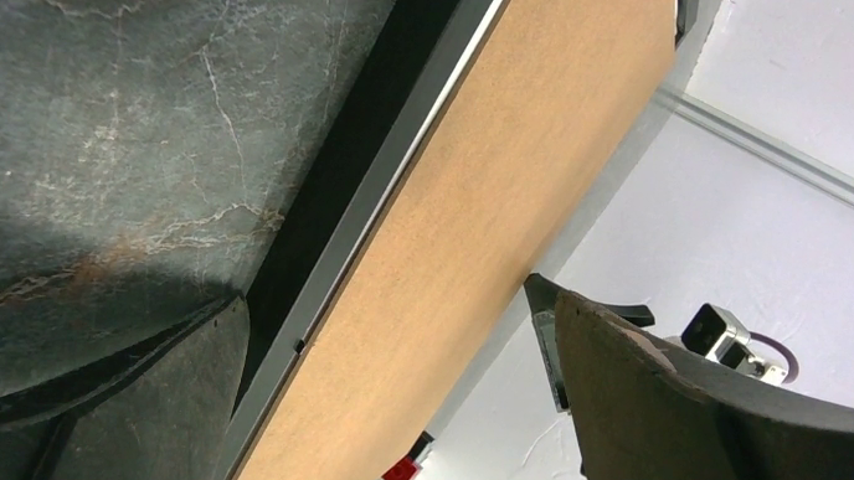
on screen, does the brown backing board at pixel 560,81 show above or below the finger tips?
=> Above
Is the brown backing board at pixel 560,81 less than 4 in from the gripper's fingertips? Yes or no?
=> No
